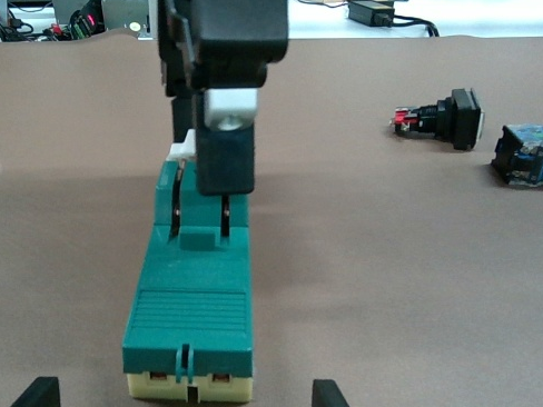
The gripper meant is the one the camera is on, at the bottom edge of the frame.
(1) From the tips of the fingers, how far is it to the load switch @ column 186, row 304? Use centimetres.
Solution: 4.2 centimetres
